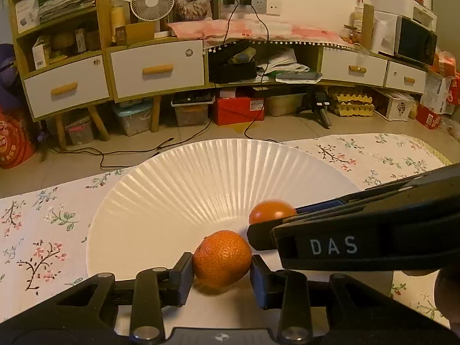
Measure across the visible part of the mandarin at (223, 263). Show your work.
Real size ≈ 3.1 cm
Opposite edges: (209, 235), (233, 283)
Apparent size = √((233 - 209)² + (283 - 235)²) = 54 px
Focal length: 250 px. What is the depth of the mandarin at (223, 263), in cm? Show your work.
Depth = focal length · real size / apparent size = 250 · 3.1 / 54 = 14.4 cm
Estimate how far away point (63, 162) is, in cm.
91.4
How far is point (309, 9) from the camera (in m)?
0.995
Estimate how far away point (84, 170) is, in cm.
86.0
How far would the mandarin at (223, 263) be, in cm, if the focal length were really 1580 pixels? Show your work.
Depth = focal length · real size / apparent size = 1580 · 3.1 / 54 = 90.7 cm
